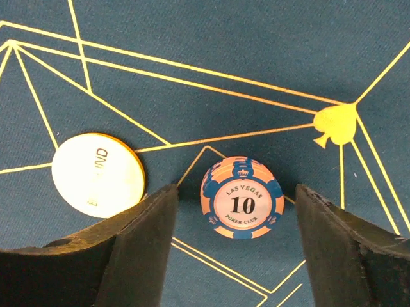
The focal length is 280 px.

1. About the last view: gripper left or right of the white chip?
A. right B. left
A.
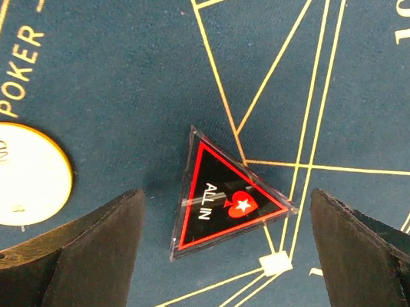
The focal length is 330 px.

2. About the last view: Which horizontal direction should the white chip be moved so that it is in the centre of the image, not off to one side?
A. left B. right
B.
